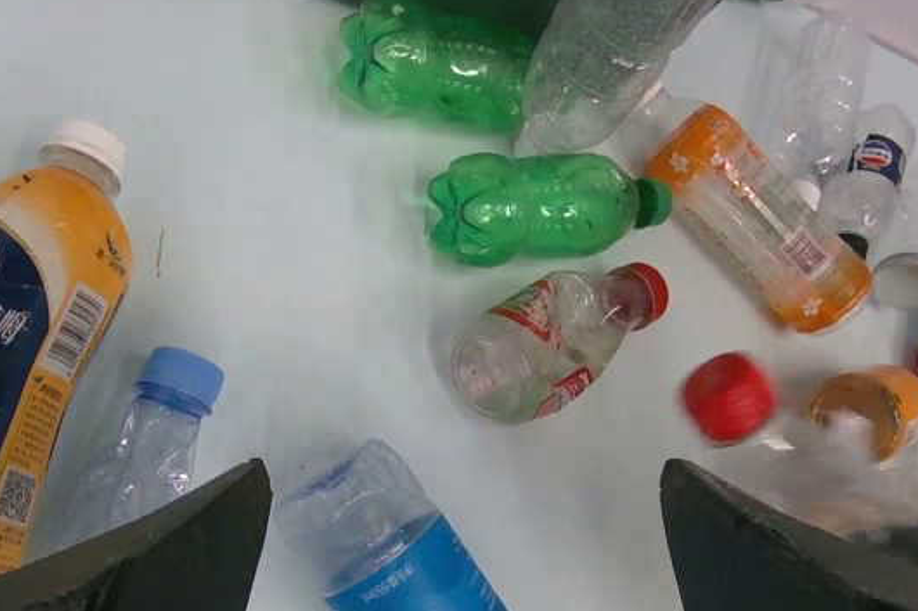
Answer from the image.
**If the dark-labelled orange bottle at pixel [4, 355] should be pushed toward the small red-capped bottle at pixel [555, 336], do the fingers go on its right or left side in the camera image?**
left

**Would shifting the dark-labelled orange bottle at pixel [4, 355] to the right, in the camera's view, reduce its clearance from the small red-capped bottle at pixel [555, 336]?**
yes

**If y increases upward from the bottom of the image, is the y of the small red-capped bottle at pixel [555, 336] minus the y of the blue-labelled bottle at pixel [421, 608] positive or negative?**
positive

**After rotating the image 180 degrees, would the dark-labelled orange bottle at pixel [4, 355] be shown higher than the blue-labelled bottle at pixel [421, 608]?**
no

